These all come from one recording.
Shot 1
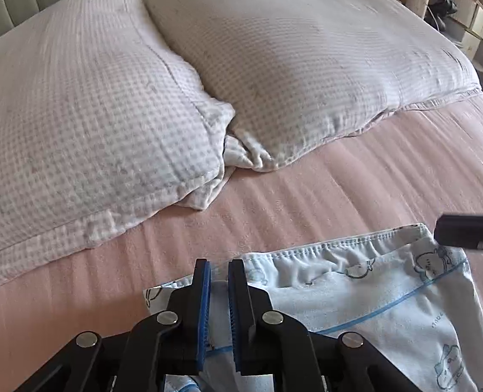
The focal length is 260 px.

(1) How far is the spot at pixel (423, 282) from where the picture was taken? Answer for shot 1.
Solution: 0.148 m
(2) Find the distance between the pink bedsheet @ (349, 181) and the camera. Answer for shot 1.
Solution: 0.197 m
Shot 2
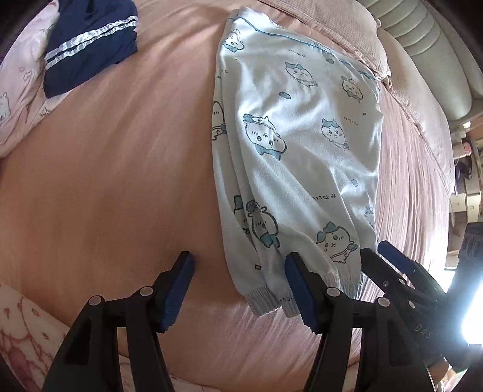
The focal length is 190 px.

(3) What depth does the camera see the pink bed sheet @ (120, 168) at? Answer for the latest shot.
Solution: 0.101 m
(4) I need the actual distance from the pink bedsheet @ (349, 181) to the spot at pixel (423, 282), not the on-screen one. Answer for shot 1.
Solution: 0.100 m
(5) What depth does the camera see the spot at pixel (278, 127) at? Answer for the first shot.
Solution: 0.187 m
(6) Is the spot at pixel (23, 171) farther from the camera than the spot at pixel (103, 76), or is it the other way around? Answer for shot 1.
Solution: the spot at pixel (103, 76)
